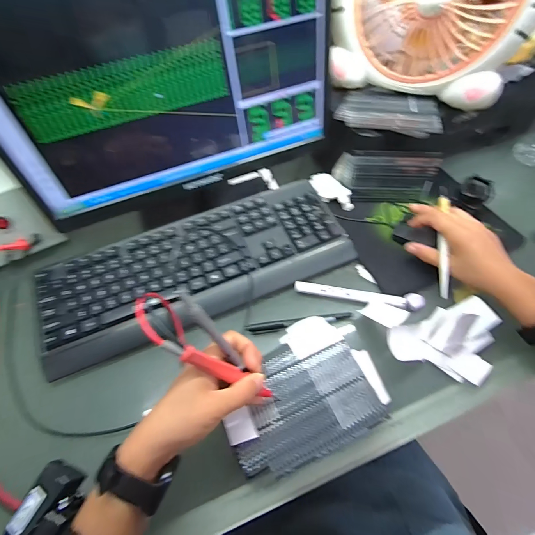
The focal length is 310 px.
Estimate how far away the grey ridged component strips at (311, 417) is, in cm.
32.5
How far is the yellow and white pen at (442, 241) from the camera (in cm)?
41.0
